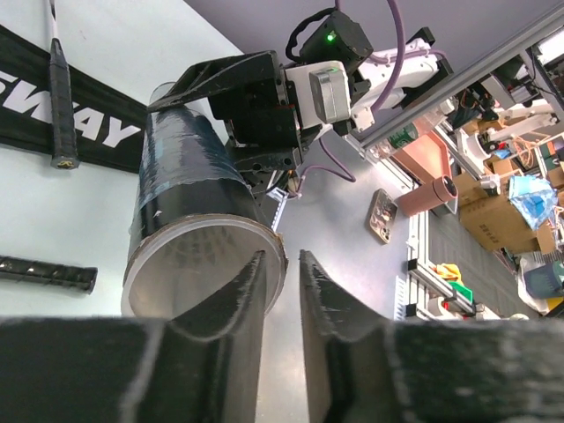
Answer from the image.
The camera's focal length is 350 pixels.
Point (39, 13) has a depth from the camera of 50 cm.
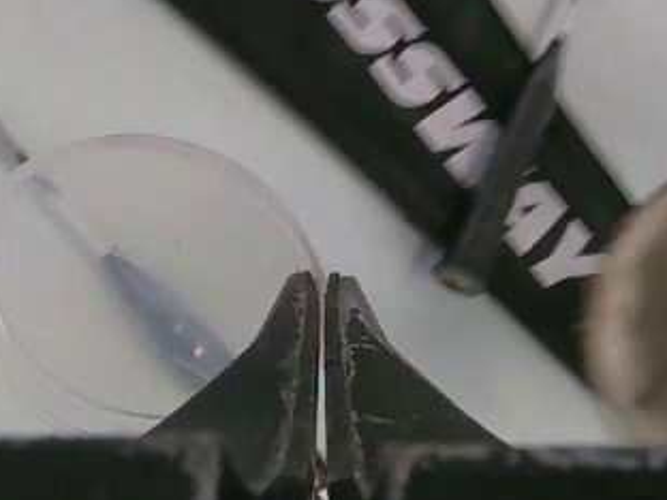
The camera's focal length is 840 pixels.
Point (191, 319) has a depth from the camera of 43 cm.
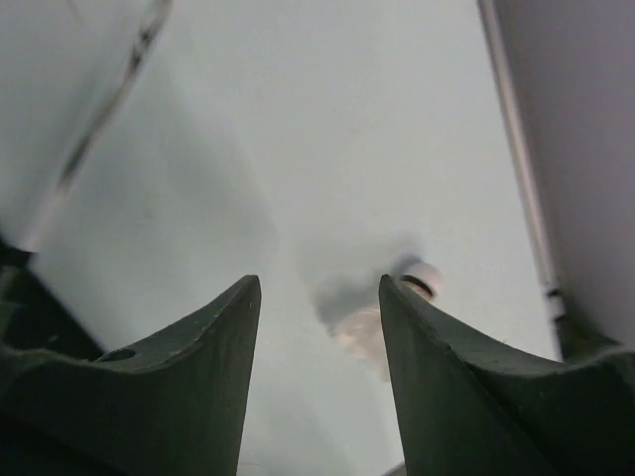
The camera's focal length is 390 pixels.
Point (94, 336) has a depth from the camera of 23 cm.
